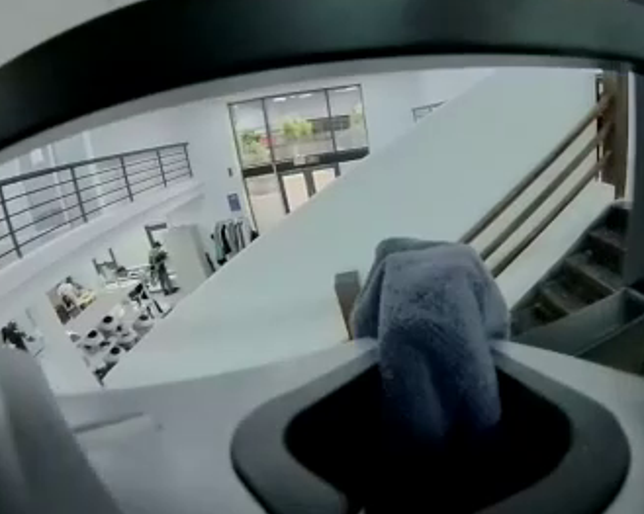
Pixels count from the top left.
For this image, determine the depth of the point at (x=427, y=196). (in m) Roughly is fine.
It's roughly 1.5 metres from the lens.
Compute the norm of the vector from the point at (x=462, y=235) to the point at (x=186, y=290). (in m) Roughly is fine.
Roughly 8.3 metres in a straight line.
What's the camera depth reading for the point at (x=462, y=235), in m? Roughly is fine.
1.6 metres, roughly.
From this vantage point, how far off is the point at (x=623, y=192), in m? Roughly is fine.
The point at (x=623, y=192) sits about 1.3 metres away.
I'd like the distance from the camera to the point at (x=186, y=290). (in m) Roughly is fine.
8.5 metres from the camera.
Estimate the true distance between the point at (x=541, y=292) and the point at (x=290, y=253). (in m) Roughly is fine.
Looks like 1.5 metres.
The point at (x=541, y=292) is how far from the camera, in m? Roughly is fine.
I'd estimate 1.5 metres.
